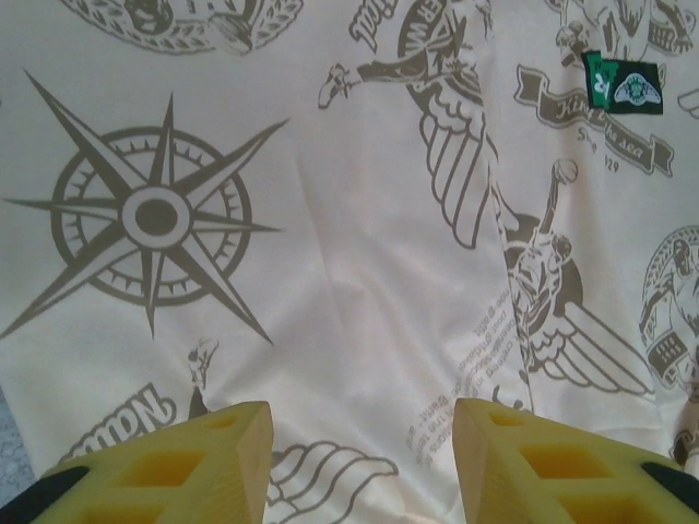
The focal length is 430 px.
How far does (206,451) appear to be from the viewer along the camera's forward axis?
0.225 ft

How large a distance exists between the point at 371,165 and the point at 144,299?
0.114m

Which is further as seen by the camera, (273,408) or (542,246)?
(542,246)

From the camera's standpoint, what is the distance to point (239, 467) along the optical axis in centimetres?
7.1

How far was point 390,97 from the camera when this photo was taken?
0.208 m

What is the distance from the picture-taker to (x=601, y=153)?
0.837 feet

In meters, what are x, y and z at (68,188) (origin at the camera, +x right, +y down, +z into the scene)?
(-0.107, -0.028, 0.158)

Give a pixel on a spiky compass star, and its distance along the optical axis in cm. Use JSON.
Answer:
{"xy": [158, 213], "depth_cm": 16.8}

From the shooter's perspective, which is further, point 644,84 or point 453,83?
point 644,84

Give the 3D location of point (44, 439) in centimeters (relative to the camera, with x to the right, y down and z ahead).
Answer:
(-10.9, 6.2, 14.9)

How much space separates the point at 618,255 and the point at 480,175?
0.106 metres

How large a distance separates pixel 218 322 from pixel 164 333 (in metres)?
0.021

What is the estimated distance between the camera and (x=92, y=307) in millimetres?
157

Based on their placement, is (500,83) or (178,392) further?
(500,83)

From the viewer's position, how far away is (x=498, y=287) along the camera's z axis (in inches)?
8.54

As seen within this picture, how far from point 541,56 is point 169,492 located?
0.275 metres

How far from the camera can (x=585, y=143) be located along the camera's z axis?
9.87 inches

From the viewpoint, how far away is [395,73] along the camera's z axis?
0.692 feet
